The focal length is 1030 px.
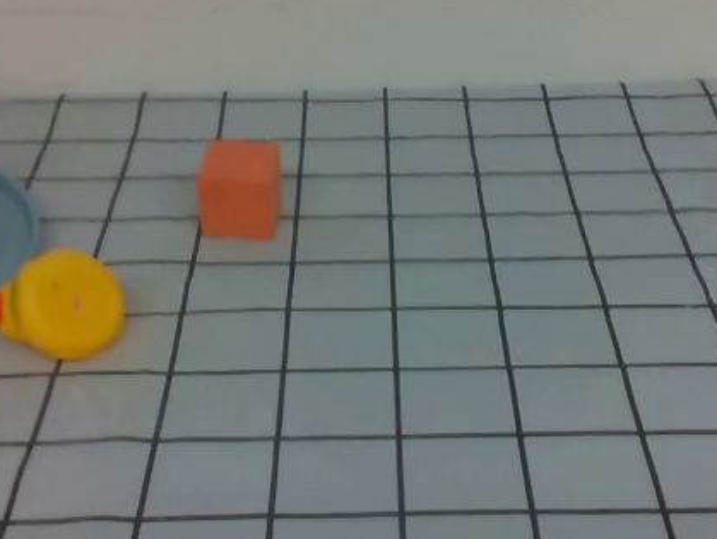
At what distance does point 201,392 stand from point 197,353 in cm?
2.6

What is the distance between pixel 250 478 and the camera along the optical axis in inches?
15.65

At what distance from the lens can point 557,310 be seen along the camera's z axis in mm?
483

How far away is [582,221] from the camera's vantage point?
54.3 centimetres

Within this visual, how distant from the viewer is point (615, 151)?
600 mm

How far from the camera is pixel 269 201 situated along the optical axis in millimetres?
517

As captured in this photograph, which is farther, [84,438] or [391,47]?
[391,47]

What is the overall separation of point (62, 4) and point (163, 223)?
0.165 metres

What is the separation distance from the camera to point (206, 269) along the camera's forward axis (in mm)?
506

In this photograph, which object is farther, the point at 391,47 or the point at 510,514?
the point at 391,47

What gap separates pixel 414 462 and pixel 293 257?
150 mm

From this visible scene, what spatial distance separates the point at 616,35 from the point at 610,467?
332 mm

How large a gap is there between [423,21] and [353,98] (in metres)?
0.062

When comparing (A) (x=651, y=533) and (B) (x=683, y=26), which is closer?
(A) (x=651, y=533)

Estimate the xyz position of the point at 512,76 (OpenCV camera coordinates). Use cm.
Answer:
(9.7, -12.1, 65.6)

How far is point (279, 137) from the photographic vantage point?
2.007ft

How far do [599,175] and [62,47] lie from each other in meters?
0.323

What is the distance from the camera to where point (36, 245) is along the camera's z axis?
511mm

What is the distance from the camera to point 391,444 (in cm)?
41.3

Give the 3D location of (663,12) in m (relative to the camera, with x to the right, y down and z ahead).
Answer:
(0.184, -0.155, 0.637)

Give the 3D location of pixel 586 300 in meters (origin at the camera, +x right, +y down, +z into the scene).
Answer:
(0.108, 0.015, 0.490)
